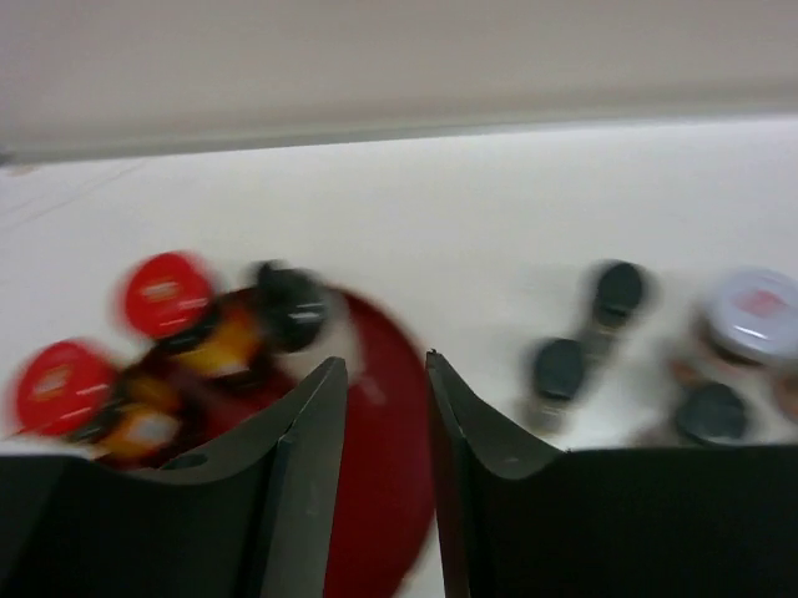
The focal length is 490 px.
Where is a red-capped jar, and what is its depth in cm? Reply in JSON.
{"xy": [72, 398], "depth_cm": 29.7}
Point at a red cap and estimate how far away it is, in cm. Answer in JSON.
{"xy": [167, 292], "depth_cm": 32.5}
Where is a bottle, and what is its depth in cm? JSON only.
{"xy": [557, 361], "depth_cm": 29.7}
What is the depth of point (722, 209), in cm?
44.9
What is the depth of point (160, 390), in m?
0.380
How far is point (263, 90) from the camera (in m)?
0.529
